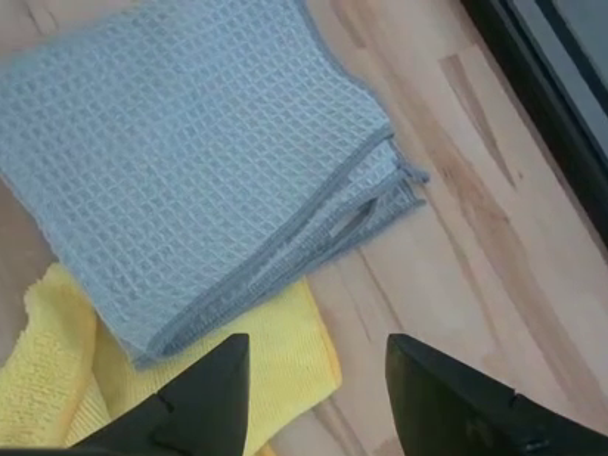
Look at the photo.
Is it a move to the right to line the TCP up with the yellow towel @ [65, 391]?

no

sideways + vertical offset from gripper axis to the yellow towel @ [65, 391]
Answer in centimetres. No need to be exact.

left: 10, down: 6

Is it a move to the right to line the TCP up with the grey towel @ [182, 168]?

no

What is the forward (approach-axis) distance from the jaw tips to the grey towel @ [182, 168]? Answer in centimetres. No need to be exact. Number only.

17

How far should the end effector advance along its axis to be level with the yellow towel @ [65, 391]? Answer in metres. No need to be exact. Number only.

0.07

